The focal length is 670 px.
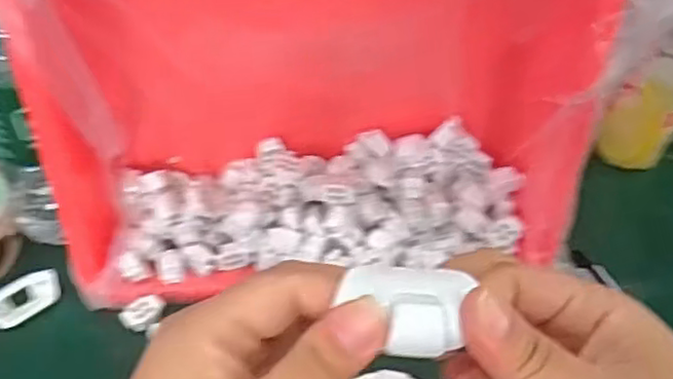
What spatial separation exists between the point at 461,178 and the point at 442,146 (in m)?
0.036

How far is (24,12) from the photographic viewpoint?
0.355 m

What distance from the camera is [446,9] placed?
0.391m

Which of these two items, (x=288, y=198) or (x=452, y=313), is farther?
(x=288, y=198)

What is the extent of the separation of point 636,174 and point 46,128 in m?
0.497

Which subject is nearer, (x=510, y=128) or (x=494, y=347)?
(x=494, y=347)

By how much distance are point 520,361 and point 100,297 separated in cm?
35.2

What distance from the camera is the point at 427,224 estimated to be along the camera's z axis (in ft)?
1.625

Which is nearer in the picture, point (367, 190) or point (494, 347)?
point (494, 347)

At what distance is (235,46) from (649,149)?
1.269ft

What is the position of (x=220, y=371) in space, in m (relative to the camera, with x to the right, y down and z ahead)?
(-0.035, 0.055, 0.203)

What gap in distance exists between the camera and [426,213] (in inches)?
19.50

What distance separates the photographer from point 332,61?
17.79 inches

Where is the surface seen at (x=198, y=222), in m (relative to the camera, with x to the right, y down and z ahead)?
(-0.105, 0.025, 0.509)

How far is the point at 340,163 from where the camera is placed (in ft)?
1.677

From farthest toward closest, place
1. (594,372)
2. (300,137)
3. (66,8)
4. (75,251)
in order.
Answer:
1. (300,137)
2. (75,251)
3. (66,8)
4. (594,372)

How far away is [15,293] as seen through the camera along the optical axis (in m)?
0.491

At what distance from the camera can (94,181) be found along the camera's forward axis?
461 mm

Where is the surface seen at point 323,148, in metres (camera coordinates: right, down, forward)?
(-0.011, -0.032, 0.525)

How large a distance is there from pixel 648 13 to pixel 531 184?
144 millimetres

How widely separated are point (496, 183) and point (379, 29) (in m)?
0.154

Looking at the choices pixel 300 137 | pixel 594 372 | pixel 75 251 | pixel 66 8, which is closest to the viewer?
pixel 594 372

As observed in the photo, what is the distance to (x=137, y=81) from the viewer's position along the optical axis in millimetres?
441
